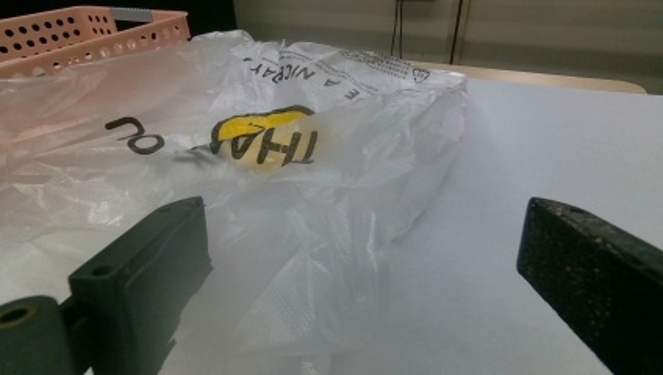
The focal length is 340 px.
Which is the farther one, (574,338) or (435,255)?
(435,255)

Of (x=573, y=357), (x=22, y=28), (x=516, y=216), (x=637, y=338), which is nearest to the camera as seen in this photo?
(x=637, y=338)

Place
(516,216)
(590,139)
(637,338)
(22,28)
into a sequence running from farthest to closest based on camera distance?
(22,28) → (590,139) → (516,216) → (637,338)

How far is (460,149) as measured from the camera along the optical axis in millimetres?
287

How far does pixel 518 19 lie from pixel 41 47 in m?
1.444

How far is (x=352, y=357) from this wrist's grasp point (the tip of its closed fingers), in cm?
8.6

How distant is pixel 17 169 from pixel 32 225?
0.067 meters

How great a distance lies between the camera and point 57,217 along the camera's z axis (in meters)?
0.241

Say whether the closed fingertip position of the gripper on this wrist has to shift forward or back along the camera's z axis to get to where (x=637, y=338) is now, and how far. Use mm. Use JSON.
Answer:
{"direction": "back", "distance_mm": 51}

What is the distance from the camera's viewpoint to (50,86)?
11.46 inches

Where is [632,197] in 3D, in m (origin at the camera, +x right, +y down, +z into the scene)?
(0.209, 0.007, 0.233)

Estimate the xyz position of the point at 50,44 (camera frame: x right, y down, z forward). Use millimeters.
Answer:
(-373, -192, 450)

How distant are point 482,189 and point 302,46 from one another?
0.238m

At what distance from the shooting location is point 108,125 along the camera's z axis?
31.4 cm

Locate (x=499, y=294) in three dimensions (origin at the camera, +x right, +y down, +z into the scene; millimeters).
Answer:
(92, 58, 184)

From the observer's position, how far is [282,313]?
0.569 feet

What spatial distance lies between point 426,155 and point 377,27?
137.1cm

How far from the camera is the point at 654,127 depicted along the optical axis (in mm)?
296

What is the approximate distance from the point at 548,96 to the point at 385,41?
1.263 m

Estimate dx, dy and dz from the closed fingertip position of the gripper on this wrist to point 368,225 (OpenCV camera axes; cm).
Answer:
(1.6, 1.6, 10.7)

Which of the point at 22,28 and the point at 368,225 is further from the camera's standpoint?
the point at 22,28

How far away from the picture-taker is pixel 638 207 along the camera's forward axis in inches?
8.90

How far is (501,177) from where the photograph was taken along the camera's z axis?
258 mm

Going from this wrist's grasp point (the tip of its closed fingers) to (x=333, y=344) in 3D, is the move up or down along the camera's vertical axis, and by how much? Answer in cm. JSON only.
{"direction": "down", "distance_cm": 6.6}

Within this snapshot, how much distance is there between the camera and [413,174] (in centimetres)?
25.3

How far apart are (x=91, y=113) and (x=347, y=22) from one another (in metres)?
1.391

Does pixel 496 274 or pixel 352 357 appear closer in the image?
pixel 352 357
